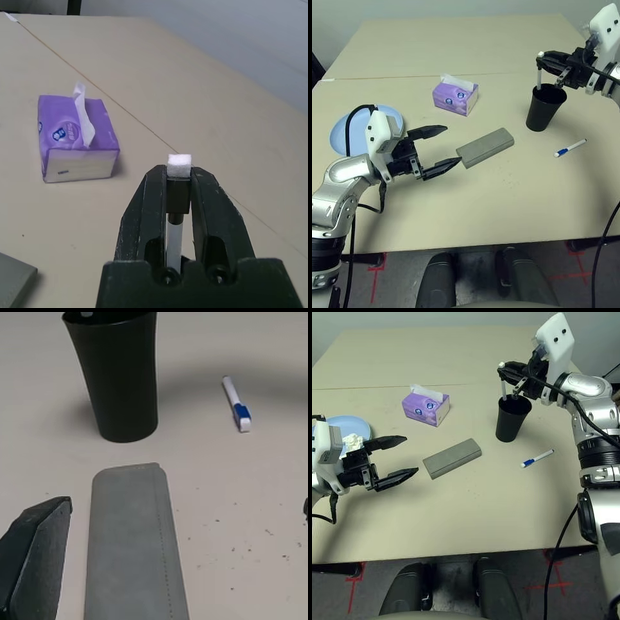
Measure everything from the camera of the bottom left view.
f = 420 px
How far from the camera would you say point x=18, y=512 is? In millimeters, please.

Approximately 336mm.

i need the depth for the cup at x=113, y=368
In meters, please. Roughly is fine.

The depth is 0.35m.

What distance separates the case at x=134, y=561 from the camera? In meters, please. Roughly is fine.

0.24m from the camera.

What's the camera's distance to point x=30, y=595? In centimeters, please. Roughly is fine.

Around 9cm.

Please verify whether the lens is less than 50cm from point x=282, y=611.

Yes.

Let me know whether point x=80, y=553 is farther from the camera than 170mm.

Yes.

